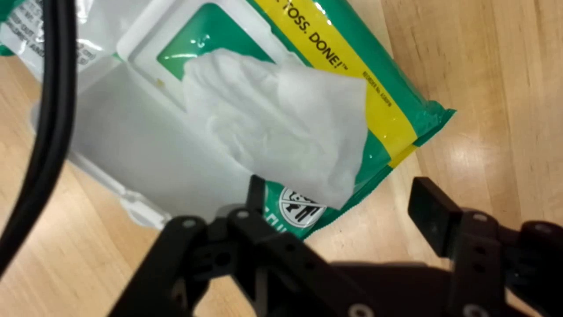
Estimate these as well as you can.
[request] Drawing a vertical divider line midway between the white lid and the white wipe, which side of it is the white lid on, right or left?
[reply] left
[request] To switch this shot from landscape to portrait, suppose you rotate it a quarter turn to the right, clockwise. Would the white lid then sit below or above the white wipe?
[reply] above
